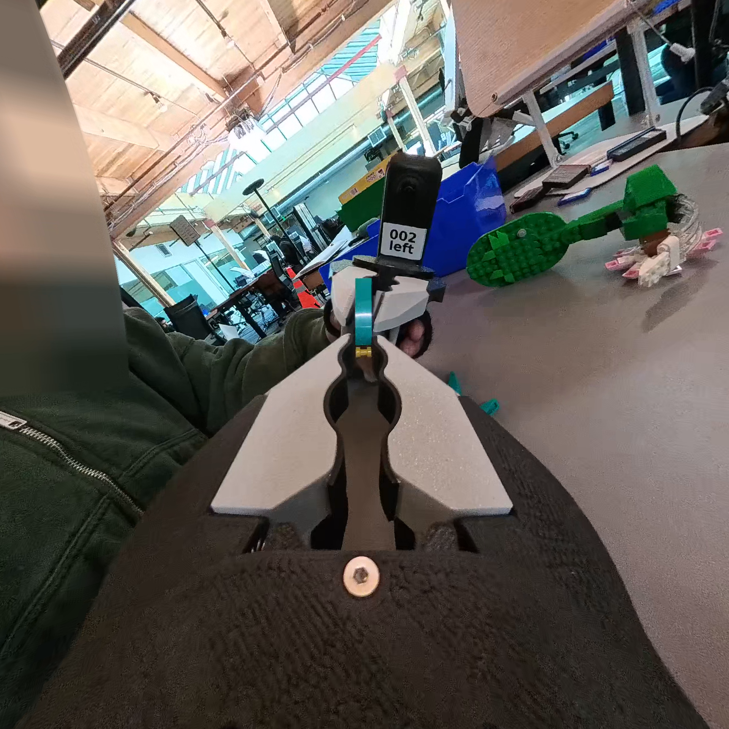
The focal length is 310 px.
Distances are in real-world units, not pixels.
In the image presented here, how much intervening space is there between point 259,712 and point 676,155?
578 mm

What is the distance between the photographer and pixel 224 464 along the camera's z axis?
0.074 meters

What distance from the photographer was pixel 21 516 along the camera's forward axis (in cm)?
18.3

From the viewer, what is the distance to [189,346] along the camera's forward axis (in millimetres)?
405

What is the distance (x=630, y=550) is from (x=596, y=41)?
1.948 feet

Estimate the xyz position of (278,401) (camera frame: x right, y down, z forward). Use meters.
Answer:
(-0.026, 0.011, 0.094)

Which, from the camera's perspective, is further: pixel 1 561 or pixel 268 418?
pixel 1 561

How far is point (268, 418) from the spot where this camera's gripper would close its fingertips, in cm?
7.7

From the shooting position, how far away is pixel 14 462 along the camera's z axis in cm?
19.8

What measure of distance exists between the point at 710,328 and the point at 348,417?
26.0 cm

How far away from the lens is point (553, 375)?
206 mm

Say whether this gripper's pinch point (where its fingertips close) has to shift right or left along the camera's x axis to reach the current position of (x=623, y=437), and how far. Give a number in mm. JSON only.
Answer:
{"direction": "right", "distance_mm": 128}

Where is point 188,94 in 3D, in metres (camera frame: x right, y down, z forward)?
(-2.682, -4.111, 4.661)

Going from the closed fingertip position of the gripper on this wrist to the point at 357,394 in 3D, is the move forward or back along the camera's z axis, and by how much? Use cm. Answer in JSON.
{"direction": "forward", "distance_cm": 17.9}

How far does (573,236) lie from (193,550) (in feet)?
1.142

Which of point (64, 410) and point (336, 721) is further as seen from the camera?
point (64, 410)

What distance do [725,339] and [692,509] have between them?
0.105 m

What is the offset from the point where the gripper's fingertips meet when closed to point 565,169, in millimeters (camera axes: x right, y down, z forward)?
(314, -290, 323)

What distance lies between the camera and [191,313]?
269.3 centimetres

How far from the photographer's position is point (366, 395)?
1.058ft

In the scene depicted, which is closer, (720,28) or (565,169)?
(565,169)

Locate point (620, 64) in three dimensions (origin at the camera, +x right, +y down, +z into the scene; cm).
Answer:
(47.7, -55.9, 56.9)

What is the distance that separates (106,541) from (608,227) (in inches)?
17.84

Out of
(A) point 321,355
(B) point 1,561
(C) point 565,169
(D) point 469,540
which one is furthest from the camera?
(C) point 565,169

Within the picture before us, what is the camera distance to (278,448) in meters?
0.078

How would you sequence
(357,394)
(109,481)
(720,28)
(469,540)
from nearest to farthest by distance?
(469,540) → (109,481) → (357,394) → (720,28)

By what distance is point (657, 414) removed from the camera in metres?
0.151
